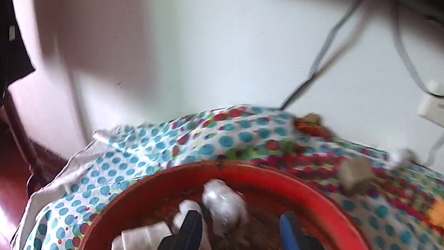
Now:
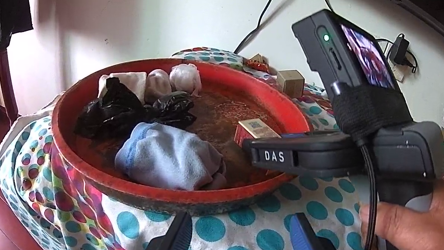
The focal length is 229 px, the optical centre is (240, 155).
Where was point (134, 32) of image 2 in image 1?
[152, 76]
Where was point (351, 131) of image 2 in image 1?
moved
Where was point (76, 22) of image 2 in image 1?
[83, 60]
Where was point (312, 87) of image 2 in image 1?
[374, 153]
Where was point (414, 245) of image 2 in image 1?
out of view
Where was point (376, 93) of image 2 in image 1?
moved
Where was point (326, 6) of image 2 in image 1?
[400, 52]
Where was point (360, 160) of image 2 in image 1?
moved
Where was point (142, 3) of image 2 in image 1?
[157, 41]
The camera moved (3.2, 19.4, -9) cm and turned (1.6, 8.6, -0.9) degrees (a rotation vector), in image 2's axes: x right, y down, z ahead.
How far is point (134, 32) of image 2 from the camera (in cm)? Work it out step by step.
In image 1: (152, 76)
Lens distortion: too large to triangulate
Depth by eye ≈ 58.3 cm
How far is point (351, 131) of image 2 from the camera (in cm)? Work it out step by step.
In image 1: it moved, so can't triangulate
Depth by eye ≈ 10.8 cm
